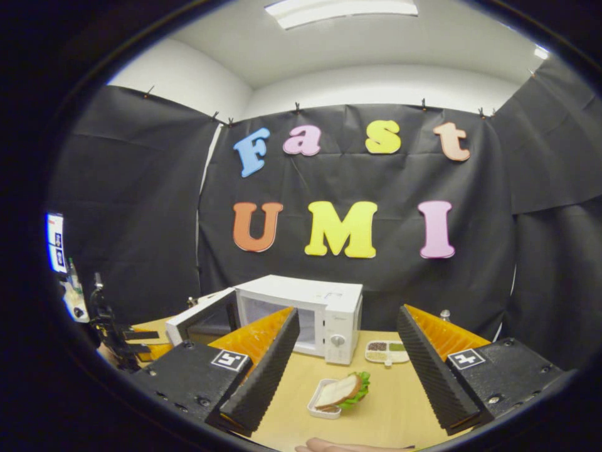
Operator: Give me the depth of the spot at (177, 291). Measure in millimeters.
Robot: It's roughly 1085 mm from the lens.
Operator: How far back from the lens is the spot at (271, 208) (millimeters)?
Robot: It's about 1078 mm away.
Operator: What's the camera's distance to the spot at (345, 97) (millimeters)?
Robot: It's about 1193 mm away.
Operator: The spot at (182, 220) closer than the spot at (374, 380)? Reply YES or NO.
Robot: NO
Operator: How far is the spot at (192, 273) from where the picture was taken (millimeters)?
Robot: 1210 mm, roughly.
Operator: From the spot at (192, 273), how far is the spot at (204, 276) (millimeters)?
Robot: About 129 mm, straight-line.
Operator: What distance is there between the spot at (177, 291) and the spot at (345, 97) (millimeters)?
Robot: Straight line: 1945 mm.
